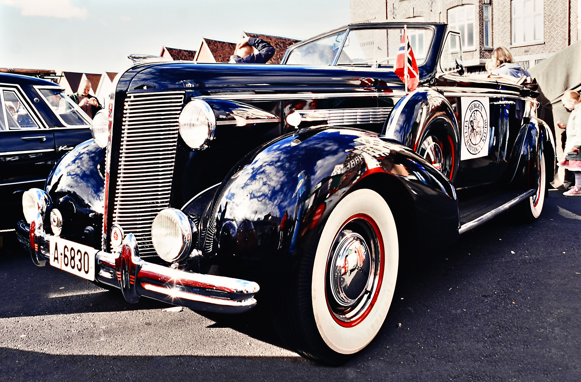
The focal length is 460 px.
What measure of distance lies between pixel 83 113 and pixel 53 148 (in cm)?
63

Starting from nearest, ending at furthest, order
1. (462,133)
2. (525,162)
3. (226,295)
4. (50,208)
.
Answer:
1. (226,295)
2. (50,208)
3. (462,133)
4. (525,162)

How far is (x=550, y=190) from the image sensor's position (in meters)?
6.56

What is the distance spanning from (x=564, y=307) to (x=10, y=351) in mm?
2978

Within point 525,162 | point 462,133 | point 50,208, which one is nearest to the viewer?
point 50,208

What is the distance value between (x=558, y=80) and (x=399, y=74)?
5.32 m

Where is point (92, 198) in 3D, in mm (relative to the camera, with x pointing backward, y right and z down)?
(-2496, -1080, 44)

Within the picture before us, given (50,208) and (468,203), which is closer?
(50,208)

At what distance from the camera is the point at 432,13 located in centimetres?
1841

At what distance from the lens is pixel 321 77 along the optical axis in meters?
2.73

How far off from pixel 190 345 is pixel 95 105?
19.6ft

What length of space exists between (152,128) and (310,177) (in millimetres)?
836

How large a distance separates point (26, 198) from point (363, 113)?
80.1 inches

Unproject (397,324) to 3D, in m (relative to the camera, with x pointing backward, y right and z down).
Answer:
(-2.45, 0.57, 0.72)

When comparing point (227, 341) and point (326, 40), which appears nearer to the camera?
point (227, 341)

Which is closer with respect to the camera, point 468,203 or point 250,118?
point 250,118

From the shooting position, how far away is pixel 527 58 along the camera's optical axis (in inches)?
653

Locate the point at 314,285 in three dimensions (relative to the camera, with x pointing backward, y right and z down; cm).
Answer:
(-186, 10, 39)

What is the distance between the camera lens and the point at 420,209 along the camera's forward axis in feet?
7.64

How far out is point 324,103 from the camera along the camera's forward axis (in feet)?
8.82

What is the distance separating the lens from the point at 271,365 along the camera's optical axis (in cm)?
207

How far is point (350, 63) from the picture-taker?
3553 mm

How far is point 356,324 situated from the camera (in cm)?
212
